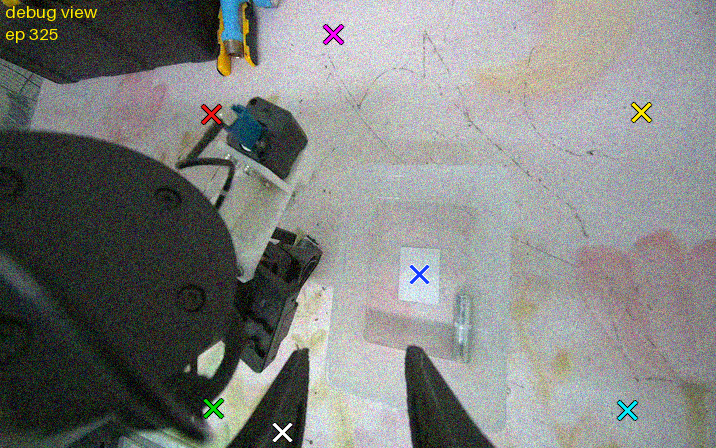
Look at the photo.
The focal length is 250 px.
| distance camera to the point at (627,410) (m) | 0.181 |
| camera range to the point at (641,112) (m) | 0.204 |
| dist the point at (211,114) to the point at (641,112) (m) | 0.442 |
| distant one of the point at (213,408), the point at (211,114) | point at (211,114) |
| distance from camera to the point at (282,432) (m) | 0.066 |
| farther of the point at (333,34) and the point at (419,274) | point at (333,34) |
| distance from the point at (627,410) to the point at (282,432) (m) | 0.257 |
